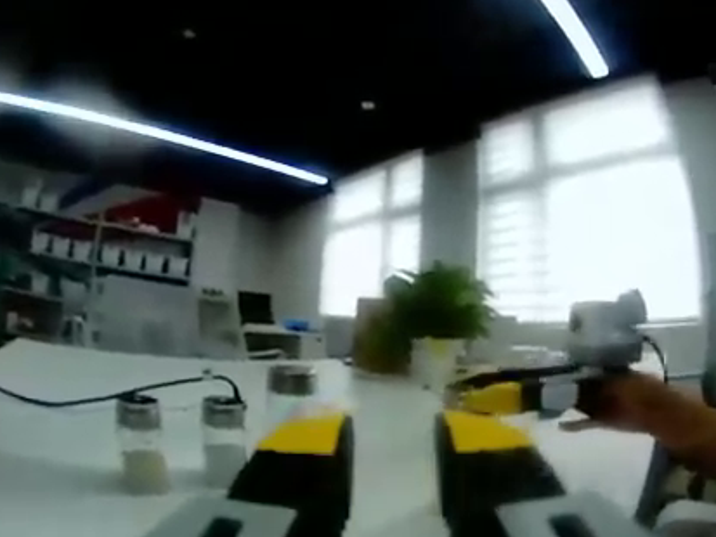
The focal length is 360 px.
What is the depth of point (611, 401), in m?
0.280
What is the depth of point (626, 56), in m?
2.110
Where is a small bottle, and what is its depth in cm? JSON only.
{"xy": [137, 411], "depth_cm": 23.5}
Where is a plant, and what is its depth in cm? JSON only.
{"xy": [439, 302], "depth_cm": 109.6}
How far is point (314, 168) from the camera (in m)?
4.764
